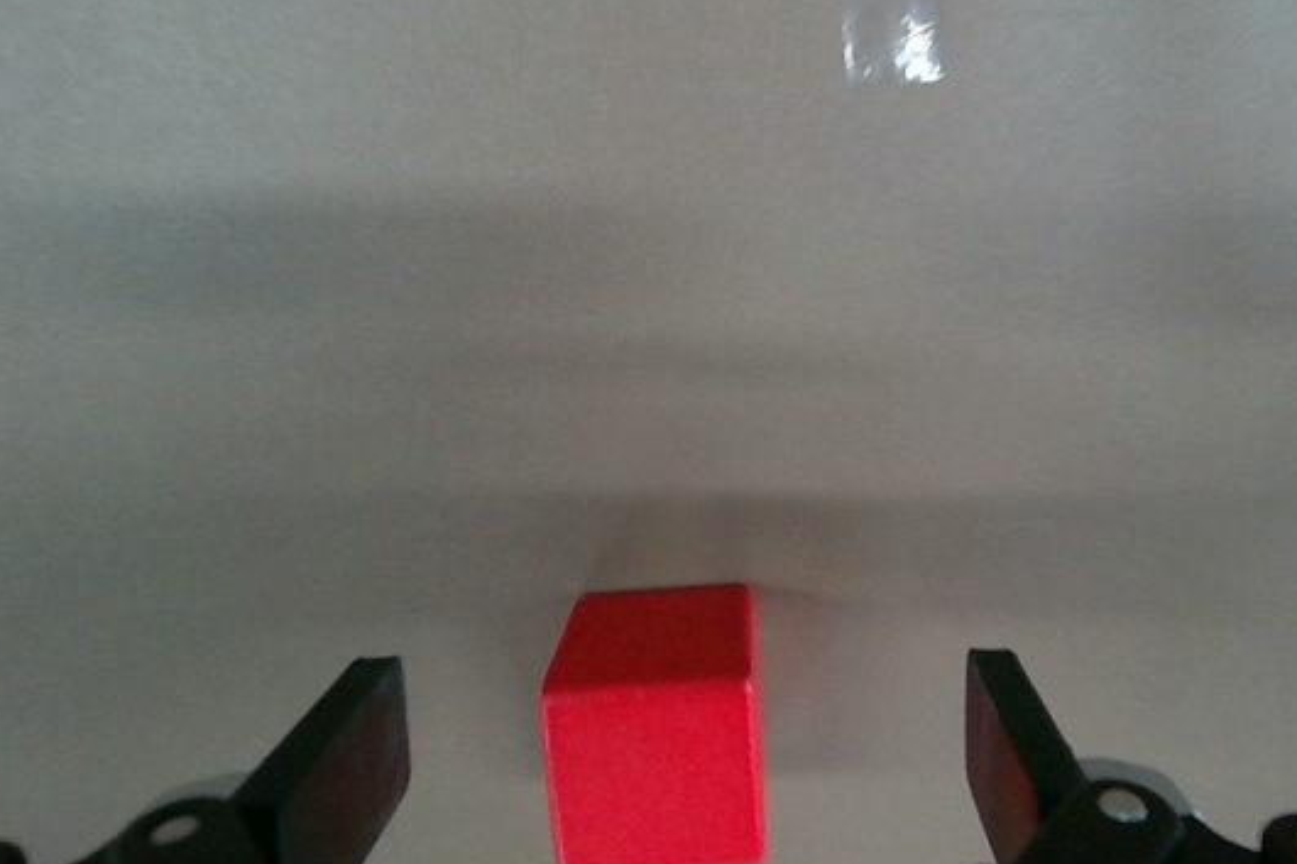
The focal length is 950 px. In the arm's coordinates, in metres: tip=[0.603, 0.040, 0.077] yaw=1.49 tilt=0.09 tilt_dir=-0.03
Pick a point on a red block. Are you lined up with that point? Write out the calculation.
Red block: at (654, 750)
Going straight down, the gripper lands at: (711, 487)
Error right in the picture ≈ -0.013 m
Error up in the picture ≈ -0.047 m
Picture right, in the arm's axes = (cos(yaw), sin(yaw)) = (cos(1.49), sin(1.49)) = (0.081, 0.997)
Picture up, in the arm's axes = (-sin(yaw), cos(yaw)) = (-0.997, 0.081)
Move = error right × picture right + error up × picture up = -0.013 × (0.081, 0.997) + (-0.047) × (-0.997, 0.081) = (0.046, -0.017) m
Goal = tip + move = (0.603, 0.040) + (0.046, -0.017) = (0.649, 0.023) m
Length of the move = √(0.046² + (-0.017)²) = 0.049 m
Lined up (within 0.02 m)? 0.049 ≥ 0.02, so no
